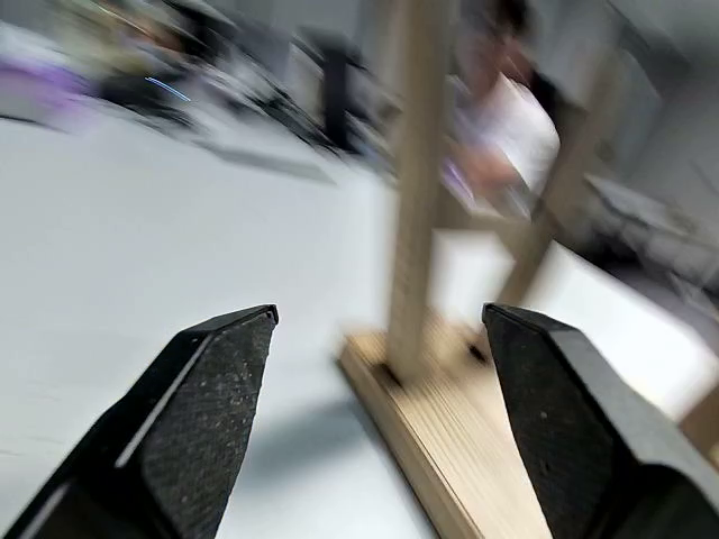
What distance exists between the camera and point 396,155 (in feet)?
0.549

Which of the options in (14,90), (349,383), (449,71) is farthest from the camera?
(14,90)

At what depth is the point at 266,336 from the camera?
0.095 metres

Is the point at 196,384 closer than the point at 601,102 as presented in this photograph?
Yes

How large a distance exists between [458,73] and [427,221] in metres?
0.064

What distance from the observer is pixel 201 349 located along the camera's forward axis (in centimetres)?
6.5

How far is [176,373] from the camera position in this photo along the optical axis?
2.35 inches

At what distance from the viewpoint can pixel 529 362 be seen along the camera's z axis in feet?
0.240

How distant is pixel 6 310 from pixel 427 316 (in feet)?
0.852

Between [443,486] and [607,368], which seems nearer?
[607,368]

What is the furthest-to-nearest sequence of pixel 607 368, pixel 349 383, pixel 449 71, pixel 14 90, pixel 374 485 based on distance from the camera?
pixel 14 90
pixel 349 383
pixel 374 485
pixel 449 71
pixel 607 368

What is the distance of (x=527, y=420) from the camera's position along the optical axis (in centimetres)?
7.4

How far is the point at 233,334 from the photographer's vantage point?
0.075 m

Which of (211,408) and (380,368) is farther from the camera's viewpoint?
(380,368)

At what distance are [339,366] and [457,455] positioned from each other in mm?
104

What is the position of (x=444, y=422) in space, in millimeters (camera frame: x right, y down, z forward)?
(45, 82, 212)

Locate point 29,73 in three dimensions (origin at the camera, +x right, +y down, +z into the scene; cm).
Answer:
(-44.2, -28.2, 42.9)

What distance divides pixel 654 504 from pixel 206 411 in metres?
0.072

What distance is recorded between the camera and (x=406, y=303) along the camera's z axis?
0.625 feet

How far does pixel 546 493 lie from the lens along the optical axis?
67 millimetres

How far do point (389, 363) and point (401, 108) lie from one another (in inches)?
5.78

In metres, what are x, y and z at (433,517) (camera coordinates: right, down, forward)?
(0.032, 0.117, 0.177)

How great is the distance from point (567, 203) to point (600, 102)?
0.063 m
